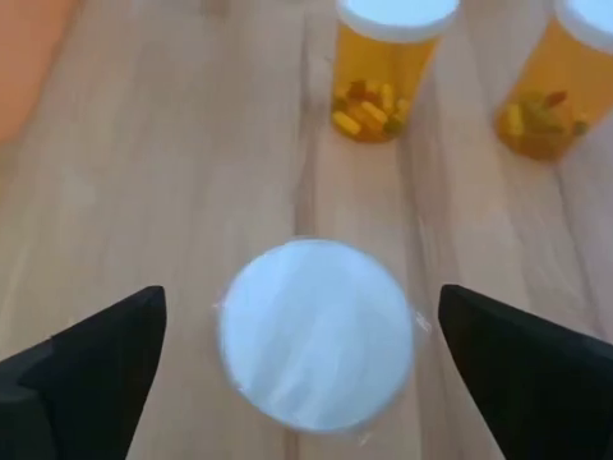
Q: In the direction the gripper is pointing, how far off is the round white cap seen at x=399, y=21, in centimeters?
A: 6.2 centimeters
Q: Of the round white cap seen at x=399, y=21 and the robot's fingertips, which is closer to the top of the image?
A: the round white cap seen at x=399, y=21
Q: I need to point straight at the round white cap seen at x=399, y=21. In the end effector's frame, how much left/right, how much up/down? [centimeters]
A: right 3.5 centimeters, up 7.6 centimeters
